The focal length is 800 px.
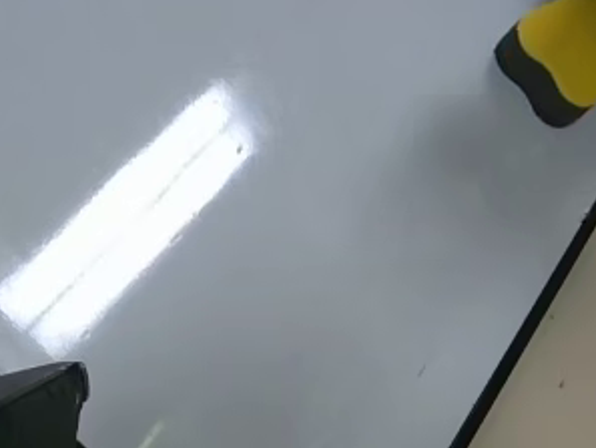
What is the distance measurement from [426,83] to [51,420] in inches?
7.45

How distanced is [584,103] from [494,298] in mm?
71

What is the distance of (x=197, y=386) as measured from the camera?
0.620 feet

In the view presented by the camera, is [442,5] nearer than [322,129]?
No

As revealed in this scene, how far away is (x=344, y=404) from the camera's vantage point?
202 mm

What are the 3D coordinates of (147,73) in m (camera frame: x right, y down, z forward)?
(-0.040, -0.039, 0.215)

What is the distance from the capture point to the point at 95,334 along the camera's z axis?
0.184 m

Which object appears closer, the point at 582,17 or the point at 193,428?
the point at 193,428

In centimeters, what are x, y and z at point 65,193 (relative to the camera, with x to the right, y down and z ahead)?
(-5.7, -0.7, 19.4)

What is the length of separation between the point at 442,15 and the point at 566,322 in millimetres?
107

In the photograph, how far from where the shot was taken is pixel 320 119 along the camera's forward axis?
0.762 ft

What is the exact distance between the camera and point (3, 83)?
0.651ft

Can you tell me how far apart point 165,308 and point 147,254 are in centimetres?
1.4

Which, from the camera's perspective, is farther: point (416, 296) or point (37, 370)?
point (416, 296)

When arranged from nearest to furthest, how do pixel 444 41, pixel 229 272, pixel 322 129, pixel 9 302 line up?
pixel 9 302 → pixel 229 272 → pixel 322 129 → pixel 444 41

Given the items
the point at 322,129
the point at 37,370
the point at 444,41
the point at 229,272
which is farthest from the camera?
the point at 444,41

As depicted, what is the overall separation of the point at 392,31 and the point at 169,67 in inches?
2.98

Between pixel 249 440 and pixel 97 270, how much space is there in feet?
0.182

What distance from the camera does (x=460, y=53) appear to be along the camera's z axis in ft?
0.865

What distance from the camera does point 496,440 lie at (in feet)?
0.705

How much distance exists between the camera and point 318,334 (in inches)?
8.14

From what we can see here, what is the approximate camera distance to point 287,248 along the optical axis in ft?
0.698

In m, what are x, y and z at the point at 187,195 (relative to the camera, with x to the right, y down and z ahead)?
(-0.029, -0.007, 0.207)
